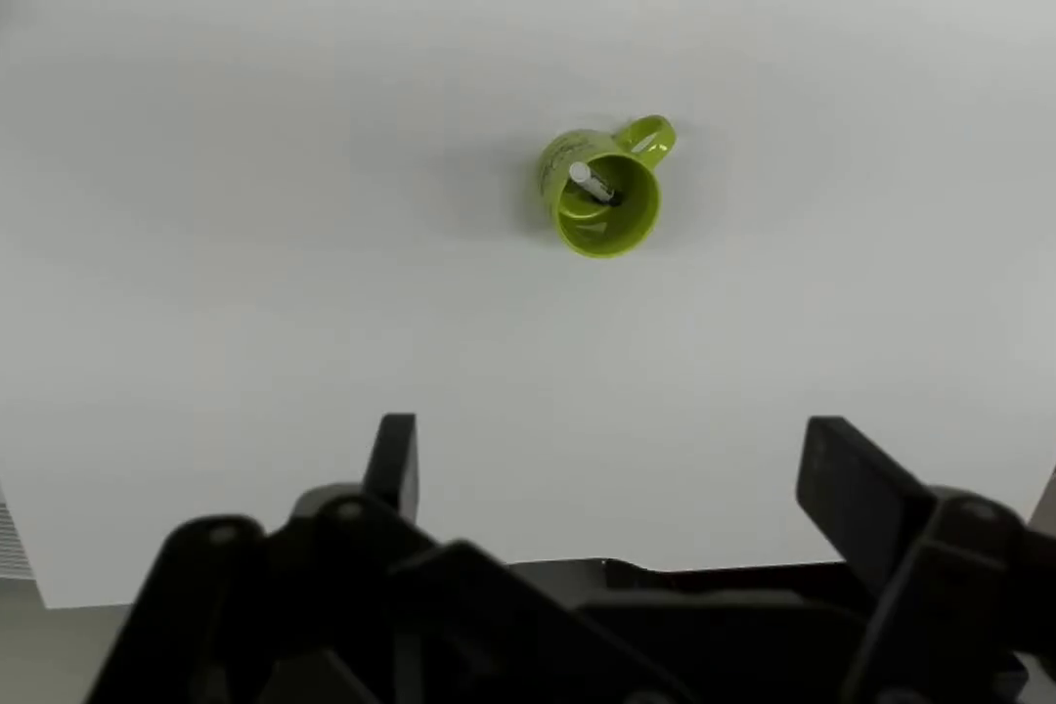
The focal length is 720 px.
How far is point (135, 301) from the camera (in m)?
0.663
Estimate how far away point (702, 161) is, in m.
0.651
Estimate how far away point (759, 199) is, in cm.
67.4
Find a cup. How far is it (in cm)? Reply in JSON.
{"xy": [603, 228], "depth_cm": 62.3}
